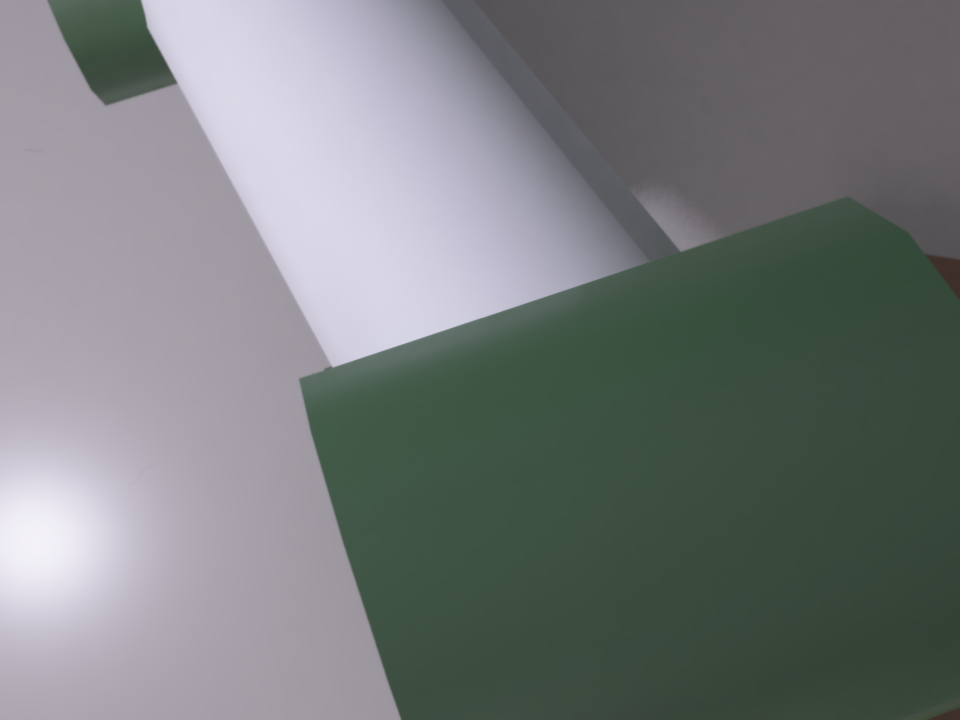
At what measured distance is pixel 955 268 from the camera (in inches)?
18.35

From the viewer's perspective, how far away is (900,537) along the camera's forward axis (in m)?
0.171

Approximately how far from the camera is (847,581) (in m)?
0.171

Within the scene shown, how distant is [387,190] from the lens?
220 millimetres

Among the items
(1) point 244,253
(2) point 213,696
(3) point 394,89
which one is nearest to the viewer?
(3) point 394,89

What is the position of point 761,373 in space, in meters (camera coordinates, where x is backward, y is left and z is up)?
(-0.175, -0.038, -0.002)

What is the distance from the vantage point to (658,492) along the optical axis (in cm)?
17.0

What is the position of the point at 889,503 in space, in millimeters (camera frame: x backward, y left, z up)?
(-170, -53, -19)

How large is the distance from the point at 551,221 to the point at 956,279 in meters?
0.301

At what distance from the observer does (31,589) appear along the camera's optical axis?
0.455 m

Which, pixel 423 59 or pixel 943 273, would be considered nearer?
pixel 423 59

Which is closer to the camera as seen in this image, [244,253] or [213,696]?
[213,696]

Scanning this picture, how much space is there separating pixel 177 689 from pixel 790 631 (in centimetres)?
32.1

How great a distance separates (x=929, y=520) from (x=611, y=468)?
42 mm

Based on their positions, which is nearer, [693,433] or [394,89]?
[693,433]

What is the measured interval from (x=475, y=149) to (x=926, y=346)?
0.271ft

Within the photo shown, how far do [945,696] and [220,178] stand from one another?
14.46 inches

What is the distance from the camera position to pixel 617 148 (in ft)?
1.632

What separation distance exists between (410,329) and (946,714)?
0.300 meters

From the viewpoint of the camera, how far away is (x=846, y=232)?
19.2 centimetres

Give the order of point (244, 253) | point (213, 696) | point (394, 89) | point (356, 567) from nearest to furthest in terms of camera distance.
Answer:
point (356, 567) → point (394, 89) → point (213, 696) → point (244, 253)

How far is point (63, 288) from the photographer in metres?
0.482

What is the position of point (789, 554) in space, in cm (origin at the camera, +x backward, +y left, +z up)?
(-16.9, -4.0, -2.5)
